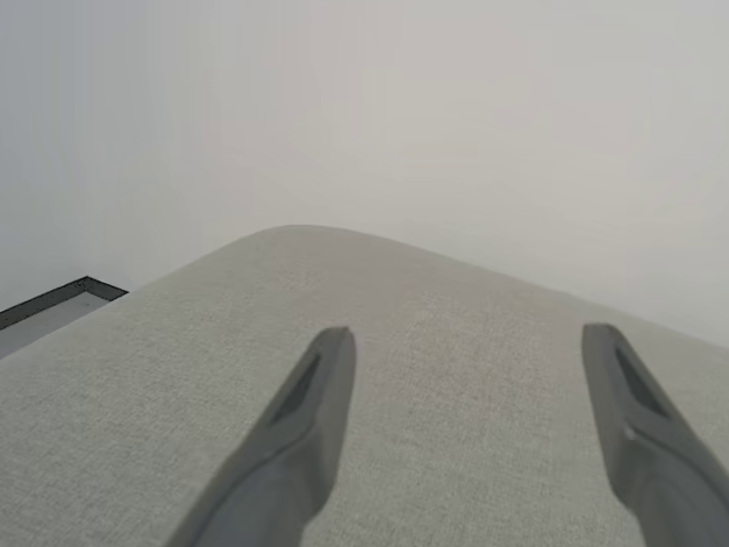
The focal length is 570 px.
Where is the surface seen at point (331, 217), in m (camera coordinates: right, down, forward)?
(-0.046, -0.081, 0.842)

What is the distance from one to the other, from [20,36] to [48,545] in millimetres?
815

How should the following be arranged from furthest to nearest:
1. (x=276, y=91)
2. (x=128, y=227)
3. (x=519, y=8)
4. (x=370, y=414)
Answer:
(x=128, y=227)
(x=276, y=91)
(x=519, y=8)
(x=370, y=414)

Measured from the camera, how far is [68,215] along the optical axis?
106.8cm

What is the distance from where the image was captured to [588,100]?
2.093ft

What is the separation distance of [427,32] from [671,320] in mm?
487

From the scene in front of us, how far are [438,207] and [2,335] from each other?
30.10 inches

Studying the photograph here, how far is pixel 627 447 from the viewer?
0.250ft

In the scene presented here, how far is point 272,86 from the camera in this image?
2.628 ft

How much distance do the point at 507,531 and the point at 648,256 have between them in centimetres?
51.6

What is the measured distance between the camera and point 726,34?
55.2cm

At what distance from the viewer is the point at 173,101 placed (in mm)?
876

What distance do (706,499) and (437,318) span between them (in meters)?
0.384

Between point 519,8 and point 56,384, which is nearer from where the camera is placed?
point 56,384

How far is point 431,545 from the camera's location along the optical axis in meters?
0.271

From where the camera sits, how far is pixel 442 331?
431mm

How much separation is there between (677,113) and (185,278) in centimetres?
54.7

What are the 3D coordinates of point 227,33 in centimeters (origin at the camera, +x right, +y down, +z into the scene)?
(-18.3, -32.4, 79.6)

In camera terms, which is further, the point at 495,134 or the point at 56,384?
the point at 495,134

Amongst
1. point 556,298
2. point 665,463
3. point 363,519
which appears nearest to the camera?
point 665,463

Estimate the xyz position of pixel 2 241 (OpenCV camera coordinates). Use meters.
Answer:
(-0.559, -0.052, 0.993)

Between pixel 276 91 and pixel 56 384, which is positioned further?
pixel 276 91

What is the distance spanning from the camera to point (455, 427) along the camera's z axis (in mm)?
336
